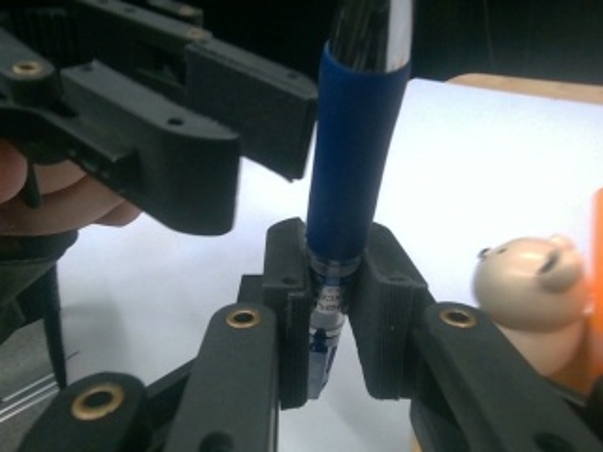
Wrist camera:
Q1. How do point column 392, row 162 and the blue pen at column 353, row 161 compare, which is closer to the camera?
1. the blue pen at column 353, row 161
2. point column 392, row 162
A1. 1.

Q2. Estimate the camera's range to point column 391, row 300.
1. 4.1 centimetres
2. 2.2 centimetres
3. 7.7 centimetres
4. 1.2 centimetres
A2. 3.

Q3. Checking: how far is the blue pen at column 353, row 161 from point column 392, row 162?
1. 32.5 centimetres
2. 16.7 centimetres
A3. 1.

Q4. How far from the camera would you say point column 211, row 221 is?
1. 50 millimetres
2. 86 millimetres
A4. 2.

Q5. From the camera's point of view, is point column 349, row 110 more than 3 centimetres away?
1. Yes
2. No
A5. 1.

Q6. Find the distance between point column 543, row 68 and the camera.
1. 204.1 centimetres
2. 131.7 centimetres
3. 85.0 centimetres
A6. 2.

